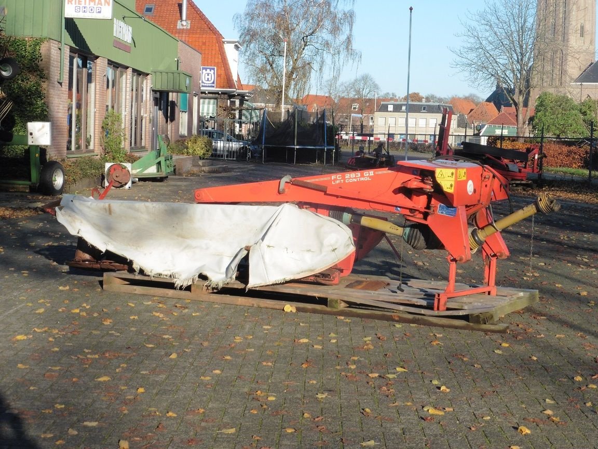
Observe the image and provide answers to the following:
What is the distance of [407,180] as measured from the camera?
25.7 feet

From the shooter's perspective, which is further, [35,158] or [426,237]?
[35,158]

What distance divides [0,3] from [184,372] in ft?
52.5

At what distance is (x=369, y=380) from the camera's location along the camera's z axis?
5.92 metres

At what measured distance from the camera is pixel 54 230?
12.7m

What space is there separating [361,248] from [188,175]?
18868 millimetres

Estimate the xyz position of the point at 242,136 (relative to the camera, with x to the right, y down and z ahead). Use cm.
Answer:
(-378, -591, 5134)

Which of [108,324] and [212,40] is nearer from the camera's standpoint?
[108,324]

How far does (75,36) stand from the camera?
68.6 feet

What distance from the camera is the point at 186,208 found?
8312mm

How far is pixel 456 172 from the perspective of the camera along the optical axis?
24.2 feet

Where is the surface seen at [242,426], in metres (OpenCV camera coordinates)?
(-0.36, 1.30, 4.92)

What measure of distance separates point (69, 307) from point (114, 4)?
18.3 m

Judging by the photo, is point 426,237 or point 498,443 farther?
point 426,237

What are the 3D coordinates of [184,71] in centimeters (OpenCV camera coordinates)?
(-482, -639, 3206)

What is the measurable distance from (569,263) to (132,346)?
25.4ft

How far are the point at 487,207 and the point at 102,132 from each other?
58.3 ft

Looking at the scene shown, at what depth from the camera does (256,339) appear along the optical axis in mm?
6953

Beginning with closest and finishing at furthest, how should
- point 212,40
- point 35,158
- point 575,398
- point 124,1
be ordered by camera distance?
point 575,398 → point 35,158 → point 124,1 → point 212,40

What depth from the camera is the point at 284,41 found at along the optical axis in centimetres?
5269

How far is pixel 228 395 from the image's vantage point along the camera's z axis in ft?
18.0

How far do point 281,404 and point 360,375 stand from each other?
3.05 ft

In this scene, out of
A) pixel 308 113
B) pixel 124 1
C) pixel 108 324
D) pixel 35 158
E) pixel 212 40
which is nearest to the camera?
pixel 108 324
